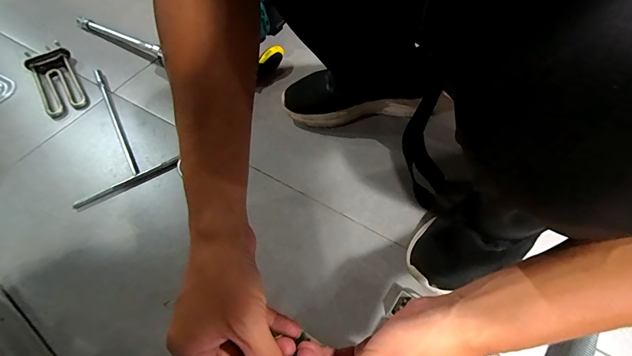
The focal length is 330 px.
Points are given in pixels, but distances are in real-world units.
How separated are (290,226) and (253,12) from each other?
283mm

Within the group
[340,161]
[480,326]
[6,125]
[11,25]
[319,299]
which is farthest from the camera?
[11,25]

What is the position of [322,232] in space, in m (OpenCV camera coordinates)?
(0.009, 0.074, 0.448)

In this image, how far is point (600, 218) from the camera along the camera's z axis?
12.7 cm

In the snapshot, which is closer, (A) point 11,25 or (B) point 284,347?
(B) point 284,347

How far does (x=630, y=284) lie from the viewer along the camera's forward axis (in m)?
0.193

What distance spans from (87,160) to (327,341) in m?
0.449

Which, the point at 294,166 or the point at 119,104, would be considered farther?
the point at 119,104

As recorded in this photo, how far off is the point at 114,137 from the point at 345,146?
37.9cm

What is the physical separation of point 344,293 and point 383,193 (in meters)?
0.156

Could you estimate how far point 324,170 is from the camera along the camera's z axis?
0.503 meters

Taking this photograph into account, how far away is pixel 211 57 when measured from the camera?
218 millimetres

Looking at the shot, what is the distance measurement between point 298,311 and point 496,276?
0.768 feet

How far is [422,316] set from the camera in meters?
0.223

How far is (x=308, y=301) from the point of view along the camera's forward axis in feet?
1.302

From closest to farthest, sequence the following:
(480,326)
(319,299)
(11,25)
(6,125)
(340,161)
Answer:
1. (480,326)
2. (319,299)
3. (340,161)
4. (6,125)
5. (11,25)

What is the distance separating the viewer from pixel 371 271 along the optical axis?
0.419 metres

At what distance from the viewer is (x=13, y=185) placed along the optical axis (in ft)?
1.633

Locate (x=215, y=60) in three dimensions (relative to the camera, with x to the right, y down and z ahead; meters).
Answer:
(-0.067, -0.078, 0.220)

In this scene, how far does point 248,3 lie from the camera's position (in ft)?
0.780

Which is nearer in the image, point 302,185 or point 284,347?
point 284,347

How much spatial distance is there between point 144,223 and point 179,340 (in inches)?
11.67

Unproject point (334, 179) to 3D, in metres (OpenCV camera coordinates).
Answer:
(0.027, 0.002, 0.493)
